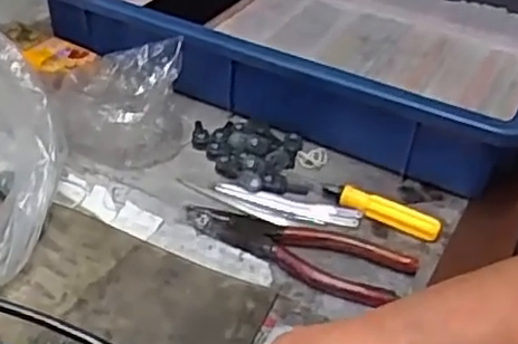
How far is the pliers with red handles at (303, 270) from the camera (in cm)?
49.1
